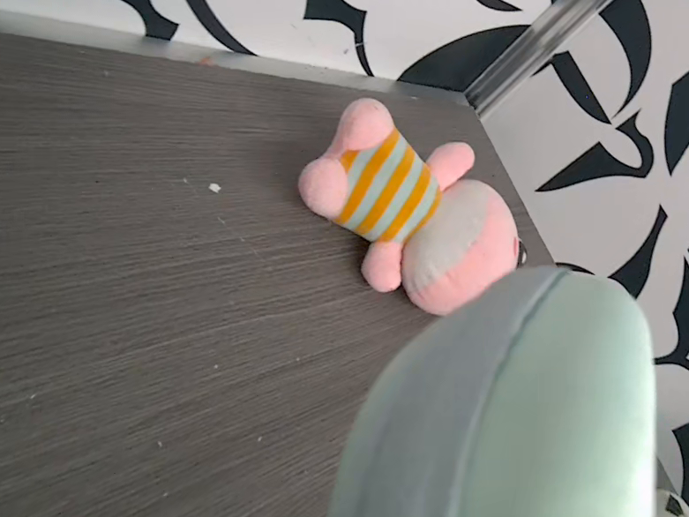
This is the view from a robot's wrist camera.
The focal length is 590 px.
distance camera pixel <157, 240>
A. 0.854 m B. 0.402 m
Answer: B
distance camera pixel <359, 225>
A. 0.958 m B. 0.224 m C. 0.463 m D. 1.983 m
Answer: C
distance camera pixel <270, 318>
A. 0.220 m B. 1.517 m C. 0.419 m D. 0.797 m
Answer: C
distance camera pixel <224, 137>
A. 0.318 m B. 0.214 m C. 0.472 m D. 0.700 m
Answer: C
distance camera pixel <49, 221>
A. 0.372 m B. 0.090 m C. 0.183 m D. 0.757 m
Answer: A
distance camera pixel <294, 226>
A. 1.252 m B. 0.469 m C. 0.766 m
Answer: B
